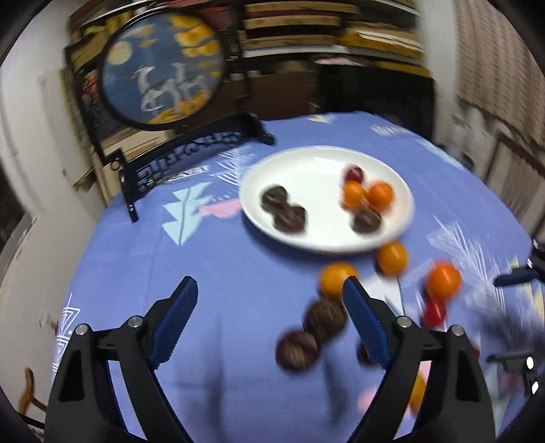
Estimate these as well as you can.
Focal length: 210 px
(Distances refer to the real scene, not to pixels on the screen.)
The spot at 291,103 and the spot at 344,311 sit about 47.6 inches from each other.
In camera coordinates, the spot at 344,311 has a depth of 6.7 inches.
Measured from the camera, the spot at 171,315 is 3.1 inches away.
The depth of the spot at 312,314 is 6.8 inches.
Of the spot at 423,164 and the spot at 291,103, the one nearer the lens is the spot at 423,164.
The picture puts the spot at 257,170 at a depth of 13.5 inches.
